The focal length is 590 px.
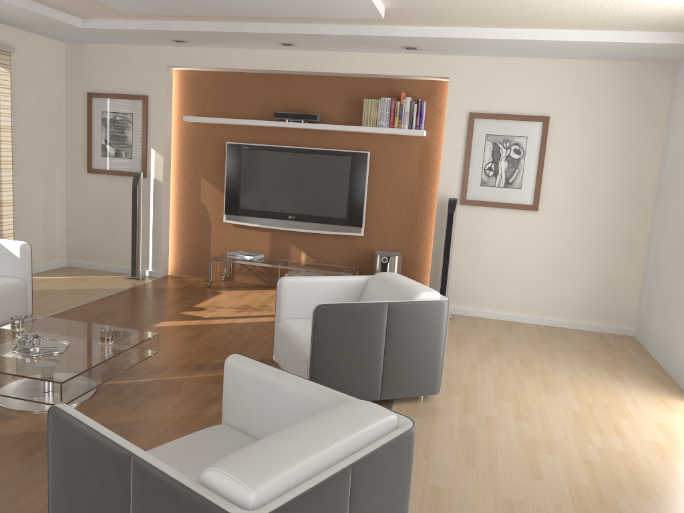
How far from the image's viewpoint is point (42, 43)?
623 centimetres

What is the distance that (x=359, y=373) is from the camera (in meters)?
3.47

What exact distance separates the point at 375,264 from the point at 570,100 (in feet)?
7.91

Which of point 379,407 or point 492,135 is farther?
point 492,135

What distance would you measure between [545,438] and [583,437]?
9.5 inches

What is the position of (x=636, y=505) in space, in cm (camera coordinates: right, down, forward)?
(135, 114, 271)

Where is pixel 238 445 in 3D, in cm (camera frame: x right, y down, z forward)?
(-39, 71, 222)

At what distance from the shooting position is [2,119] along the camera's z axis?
5794mm

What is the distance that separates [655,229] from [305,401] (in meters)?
4.42

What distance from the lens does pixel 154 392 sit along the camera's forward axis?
3571 millimetres

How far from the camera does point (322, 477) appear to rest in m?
1.51

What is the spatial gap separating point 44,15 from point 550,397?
5155mm

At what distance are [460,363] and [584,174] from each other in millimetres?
2331

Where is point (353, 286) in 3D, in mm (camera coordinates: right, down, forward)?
(82, 208, 4146)

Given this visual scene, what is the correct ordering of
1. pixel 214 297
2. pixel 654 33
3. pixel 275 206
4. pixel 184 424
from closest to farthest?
pixel 184 424
pixel 654 33
pixel 214 297
pixel 275 206

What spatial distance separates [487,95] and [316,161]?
72.9 inches

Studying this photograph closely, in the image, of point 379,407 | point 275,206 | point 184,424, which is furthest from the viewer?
point 275,206

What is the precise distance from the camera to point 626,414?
3751 mm

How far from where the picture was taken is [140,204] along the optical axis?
21.1 ft

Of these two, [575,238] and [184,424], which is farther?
[575,238]

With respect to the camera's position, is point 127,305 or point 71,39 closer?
point 127,305

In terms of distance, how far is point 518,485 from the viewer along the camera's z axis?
9.21 feet

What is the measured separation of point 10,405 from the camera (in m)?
3.24
